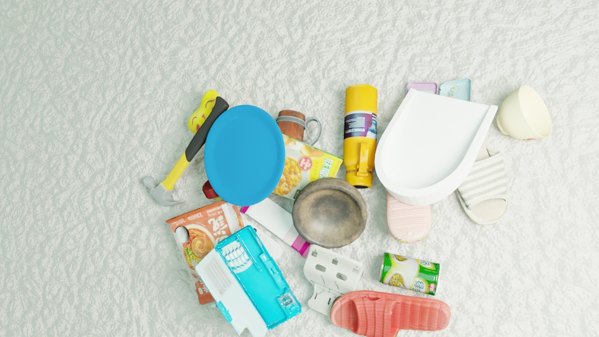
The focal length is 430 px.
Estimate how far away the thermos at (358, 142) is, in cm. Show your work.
Edges: (362, 84), (359, 188)
Actual size across the view ≈ 23.8 cm
Size in pixels = √((362 - 359)² + (188 - 84)²) = 104 px
Depth = focal length × actual size / size in pixels = 430 × 23.8 / 104 = 98.4 cm
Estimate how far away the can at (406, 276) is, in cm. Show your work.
Edges: (381, 267), (438, 279)
Actual size across the view ≈ 12.3 cm
Size in pixels = √((438 - 381)² + (279 - 267)²) = 58 px
Depth = focal length × actual size / size in pixels = 430 × 12.3 / 58 = 91.2 cm
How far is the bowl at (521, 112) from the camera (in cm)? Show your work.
Edges: (496, 118), (551, 118)
Actual size across the view ≈ 11.7 cm
Size in pixels = 551 - 496 = 55 px
Depth = focal length × actual size / size in pixels = 430 × 11.7 / 55 = 91.5 cm
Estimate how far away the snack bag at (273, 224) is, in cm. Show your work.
Edges: (244, 206), (307, 253)
Actual size across the view ≈ 18.8 cm
Size in pixels = √((307 - 244)² + (253 - 206)²) = 79 px
Depth = focal length × actual size / size in pixels = 430 × 18.8 / 79 = 102.3 cm
